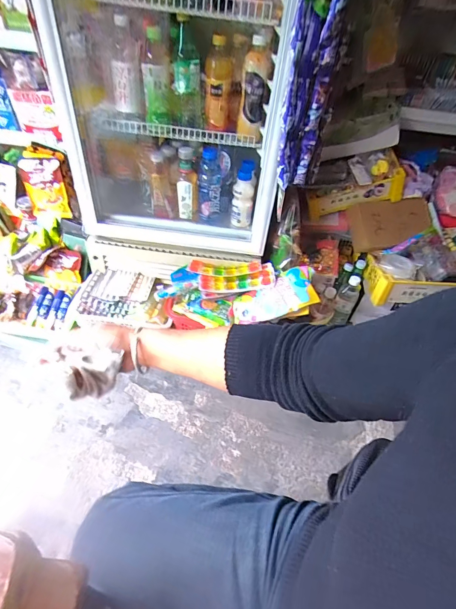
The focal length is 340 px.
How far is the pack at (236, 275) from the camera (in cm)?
96.7
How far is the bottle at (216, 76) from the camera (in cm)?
84.0
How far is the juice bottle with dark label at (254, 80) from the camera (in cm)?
81.7
